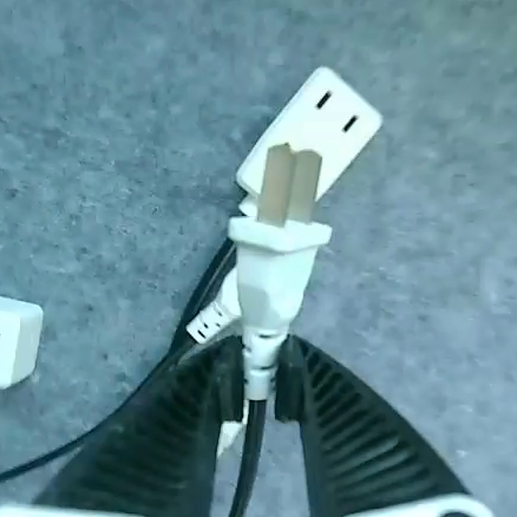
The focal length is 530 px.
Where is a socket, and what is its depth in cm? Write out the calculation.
Location: (314, 130)
Edges: (275, 119), (341, 174)
Size in pixels = sqrt((341 - 275)^2 + (174 - 119)^2) = 86 px
Physical size ≈ 2.8 cm
Distance from the camera = focal length * physical size / size in pixels = 530 * 2.8 / 86 = 17.3 cm
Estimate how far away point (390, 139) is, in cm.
19.3
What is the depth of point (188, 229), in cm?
19.8
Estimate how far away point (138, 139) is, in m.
0.193
